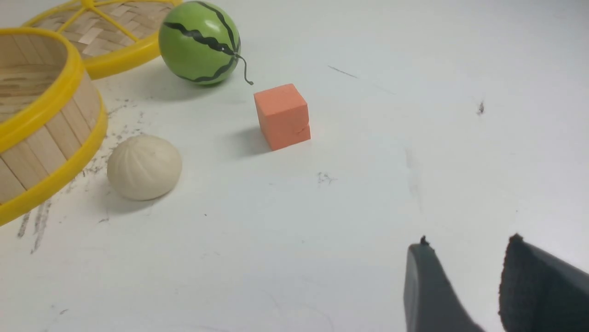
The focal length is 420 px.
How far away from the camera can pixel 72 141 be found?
33.5 centimetres

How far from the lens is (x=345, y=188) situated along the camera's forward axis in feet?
1.00

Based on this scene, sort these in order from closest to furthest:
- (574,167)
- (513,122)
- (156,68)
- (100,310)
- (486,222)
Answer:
(100,310)
(486,222)
(574,167)
(513,122)
(156,68)

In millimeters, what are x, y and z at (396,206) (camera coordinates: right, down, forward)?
(65, 23, 289)

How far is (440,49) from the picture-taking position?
44.0 centimetres

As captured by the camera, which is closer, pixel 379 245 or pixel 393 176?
pixel 379 245

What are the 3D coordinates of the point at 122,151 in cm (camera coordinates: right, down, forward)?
(-12.8, -1.5, 29.7)

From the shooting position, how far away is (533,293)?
0.09 metres

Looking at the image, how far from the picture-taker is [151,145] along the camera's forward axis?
30.1cm

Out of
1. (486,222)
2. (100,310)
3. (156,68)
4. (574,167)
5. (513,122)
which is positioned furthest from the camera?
(156,68)

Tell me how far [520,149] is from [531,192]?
0.148 feet

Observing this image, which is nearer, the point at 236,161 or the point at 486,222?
the point at 486,222

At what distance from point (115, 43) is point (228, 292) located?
348 millimetres

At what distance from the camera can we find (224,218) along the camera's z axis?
11.63 inches

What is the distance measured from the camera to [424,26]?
48.2 cm

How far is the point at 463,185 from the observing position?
11.71 inches

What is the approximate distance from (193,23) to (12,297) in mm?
252

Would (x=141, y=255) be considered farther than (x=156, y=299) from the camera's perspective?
Yes

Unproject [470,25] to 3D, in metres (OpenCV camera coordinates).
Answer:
(0.189, -0.167, 0.473)

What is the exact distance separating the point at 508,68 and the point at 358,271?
10.72 inches

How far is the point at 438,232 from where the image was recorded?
0.884 ft

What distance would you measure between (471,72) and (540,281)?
1.154 ft

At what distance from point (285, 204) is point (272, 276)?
6.0cm
